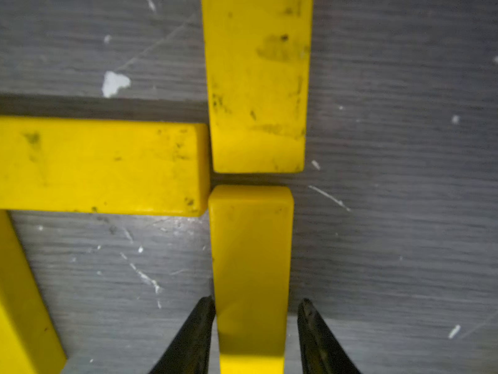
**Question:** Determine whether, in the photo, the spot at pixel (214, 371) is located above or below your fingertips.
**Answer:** Below.

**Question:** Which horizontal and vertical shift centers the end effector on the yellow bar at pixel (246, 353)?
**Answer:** Left by 0.7 centimeters, down by 0.5 centimeters.

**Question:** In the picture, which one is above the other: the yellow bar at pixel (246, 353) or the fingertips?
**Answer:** The fingertips.

